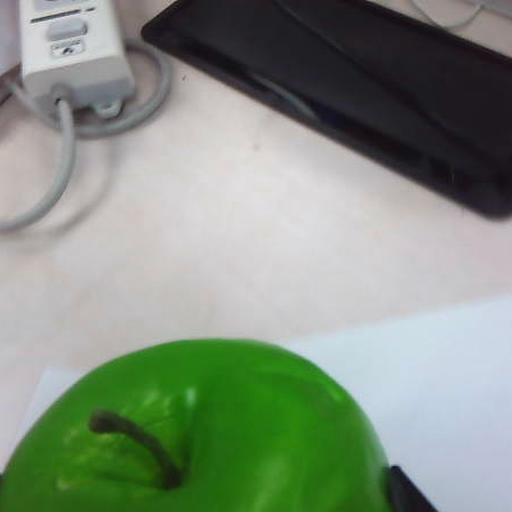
### does the gripper's pointing line pass within 2 inches of the white power strip near <73, 44>
Answer yes or no.
No

### please estimate depth for the white power strip near <73, 44>
I need it in inches. No need to be exact. Write numbers in words.
Eleven inches

### camera to the apple near <188, 454> distance pls
I need it in inches. No need to be exact. Write numbers in words.
Four inches

